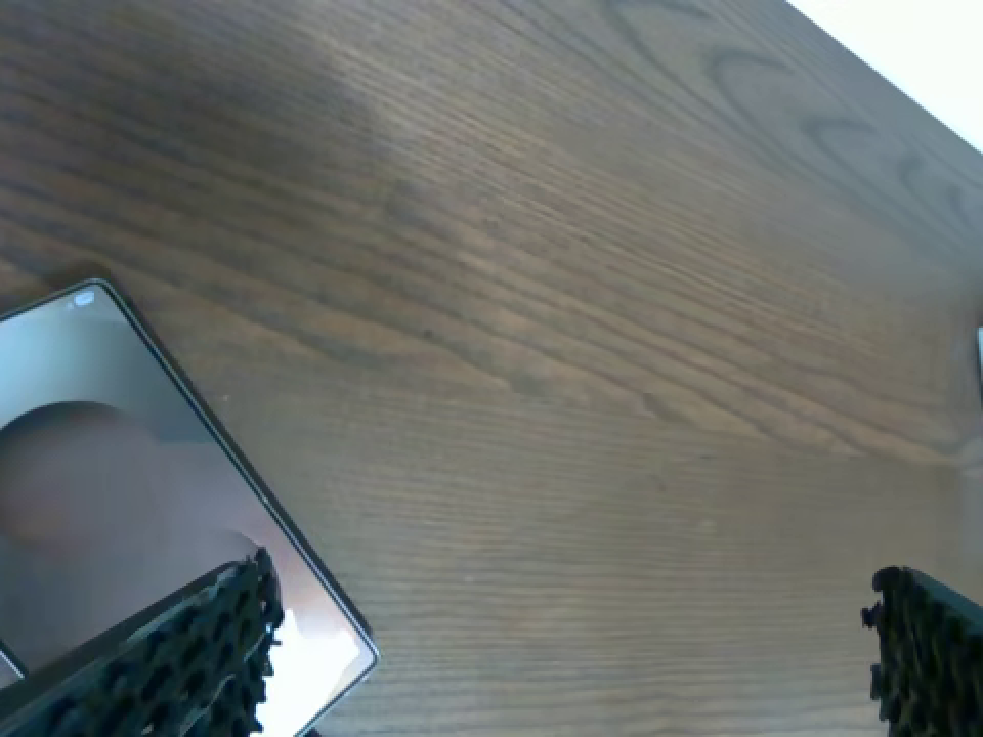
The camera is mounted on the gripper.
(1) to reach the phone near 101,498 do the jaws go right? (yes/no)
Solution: no
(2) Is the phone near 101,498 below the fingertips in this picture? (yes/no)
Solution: no
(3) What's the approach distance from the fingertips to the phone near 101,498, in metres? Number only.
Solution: 0.091
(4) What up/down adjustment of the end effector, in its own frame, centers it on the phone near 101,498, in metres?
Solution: down by 0.051
